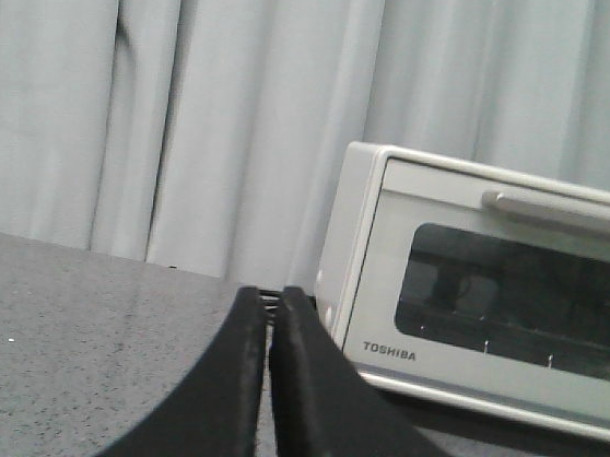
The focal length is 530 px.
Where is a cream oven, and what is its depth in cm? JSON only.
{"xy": [524, 320], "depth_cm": 41.3}
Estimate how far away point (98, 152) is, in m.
0.691
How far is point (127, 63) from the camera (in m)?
0.689
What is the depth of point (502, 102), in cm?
70.1
